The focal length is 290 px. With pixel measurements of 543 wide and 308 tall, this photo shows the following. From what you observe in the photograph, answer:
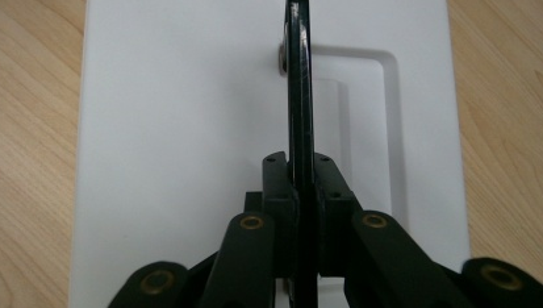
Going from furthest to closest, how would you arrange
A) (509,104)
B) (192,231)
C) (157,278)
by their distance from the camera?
1. (509,104)
2. (192,231)
3. (157,278)

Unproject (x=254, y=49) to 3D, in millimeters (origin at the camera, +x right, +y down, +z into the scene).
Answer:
(-9, -54, 147)

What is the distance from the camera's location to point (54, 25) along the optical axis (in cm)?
13.8

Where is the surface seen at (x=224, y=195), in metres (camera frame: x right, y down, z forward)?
(-0.021, 0.018, 0.125)

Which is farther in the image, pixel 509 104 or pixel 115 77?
pixel 509 104

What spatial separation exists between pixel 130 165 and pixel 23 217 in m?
0.053

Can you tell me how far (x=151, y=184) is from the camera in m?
0.130

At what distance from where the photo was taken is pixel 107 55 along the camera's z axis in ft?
0.436

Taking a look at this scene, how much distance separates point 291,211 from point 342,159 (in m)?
0.082

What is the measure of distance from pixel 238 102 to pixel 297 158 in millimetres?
66

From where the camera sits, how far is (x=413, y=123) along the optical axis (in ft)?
0.496

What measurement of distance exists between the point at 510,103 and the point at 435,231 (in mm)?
99

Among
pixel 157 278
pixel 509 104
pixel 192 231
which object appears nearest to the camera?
pixel 157 278

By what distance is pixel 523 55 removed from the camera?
0.181 meters

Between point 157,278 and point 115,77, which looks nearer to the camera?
point 157,278

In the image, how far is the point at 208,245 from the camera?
0.376 ft

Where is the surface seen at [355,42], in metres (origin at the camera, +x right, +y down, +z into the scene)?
(0.045, -0.060, 0.153)

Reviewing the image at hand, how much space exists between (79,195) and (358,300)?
4.71 inches

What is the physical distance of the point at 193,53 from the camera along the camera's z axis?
0.141 meters

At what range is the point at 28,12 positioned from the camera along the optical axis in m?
0.137

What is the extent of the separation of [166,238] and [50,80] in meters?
0.094

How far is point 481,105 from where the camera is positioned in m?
0.171

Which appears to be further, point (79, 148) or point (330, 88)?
point (330, 88)
